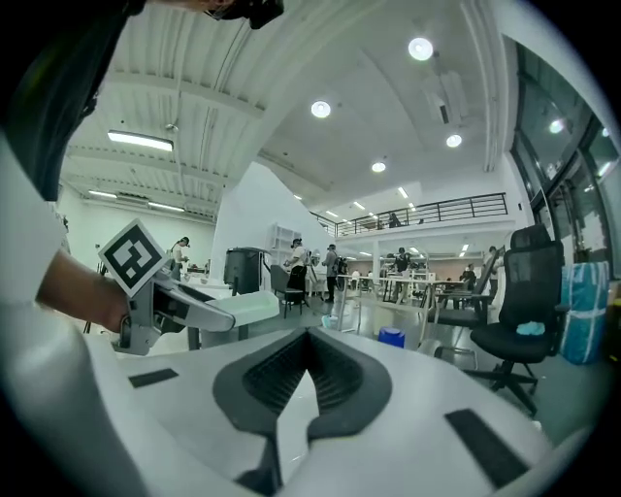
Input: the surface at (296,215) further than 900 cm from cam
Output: No
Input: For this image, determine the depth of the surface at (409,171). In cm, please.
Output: 456.2 cm.
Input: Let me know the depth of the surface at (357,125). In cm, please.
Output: Roughly 362.2 cm.
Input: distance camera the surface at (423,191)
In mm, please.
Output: Roughly 4564 mm.
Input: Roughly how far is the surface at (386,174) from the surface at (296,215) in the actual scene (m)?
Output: Straight line: 4.287 m.
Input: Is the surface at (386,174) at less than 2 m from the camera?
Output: No
